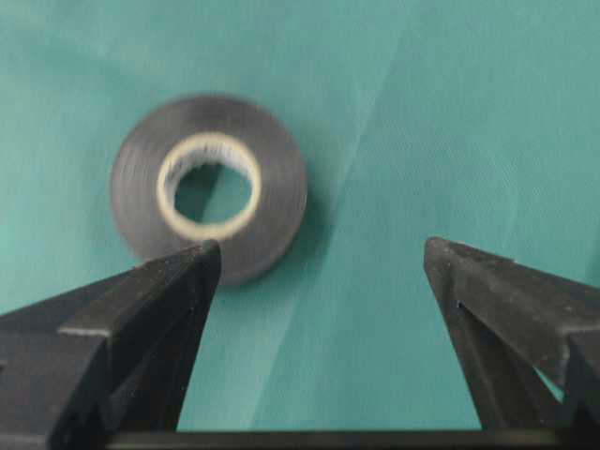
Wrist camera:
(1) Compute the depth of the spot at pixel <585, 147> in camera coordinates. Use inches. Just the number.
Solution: 9.8
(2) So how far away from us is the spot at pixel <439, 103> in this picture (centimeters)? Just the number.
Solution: 25.1
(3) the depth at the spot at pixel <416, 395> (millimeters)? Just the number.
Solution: 223
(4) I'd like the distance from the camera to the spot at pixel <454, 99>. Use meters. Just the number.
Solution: 0.252
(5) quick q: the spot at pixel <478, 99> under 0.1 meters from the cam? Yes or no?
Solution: No.
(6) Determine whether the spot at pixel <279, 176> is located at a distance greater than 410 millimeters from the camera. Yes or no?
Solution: No.
